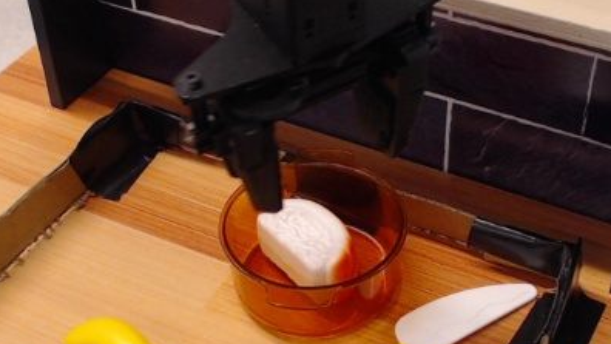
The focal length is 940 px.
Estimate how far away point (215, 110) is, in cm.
31.7
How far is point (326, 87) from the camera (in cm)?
33.3
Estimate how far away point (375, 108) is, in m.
0.36
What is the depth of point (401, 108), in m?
0.35
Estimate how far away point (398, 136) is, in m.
0.36
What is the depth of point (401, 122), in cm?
35.9
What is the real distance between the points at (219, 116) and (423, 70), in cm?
7.8
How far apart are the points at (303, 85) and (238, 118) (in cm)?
2.9
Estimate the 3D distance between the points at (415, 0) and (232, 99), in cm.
7.4
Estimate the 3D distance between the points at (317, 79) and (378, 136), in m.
0.05
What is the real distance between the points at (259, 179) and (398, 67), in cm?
6.4
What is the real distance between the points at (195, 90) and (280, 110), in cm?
3.7
